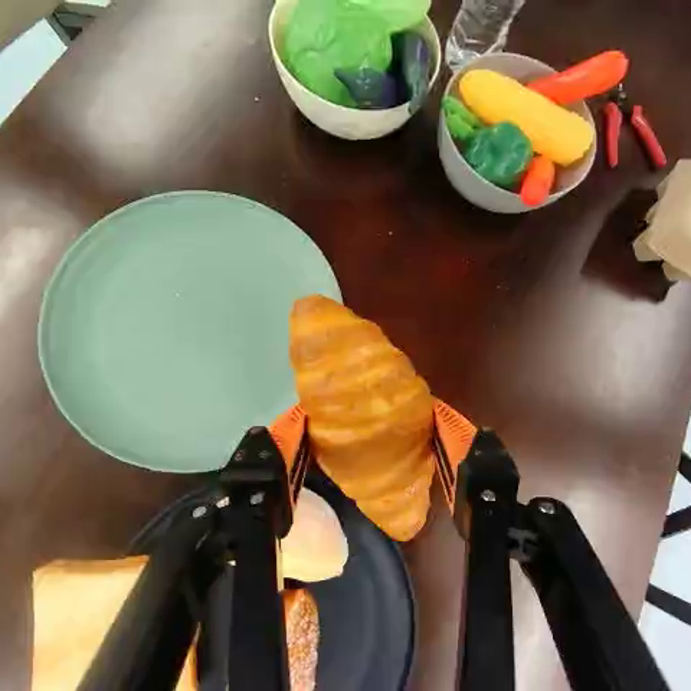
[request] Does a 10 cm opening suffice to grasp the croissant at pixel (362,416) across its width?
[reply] Yes
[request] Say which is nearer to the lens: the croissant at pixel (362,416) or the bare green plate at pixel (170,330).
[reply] croissant
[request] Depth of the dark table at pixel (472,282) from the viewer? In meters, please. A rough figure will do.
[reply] 0.38
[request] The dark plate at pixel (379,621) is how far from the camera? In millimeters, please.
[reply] 303
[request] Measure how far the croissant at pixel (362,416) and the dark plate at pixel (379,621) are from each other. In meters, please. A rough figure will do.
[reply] 0.25
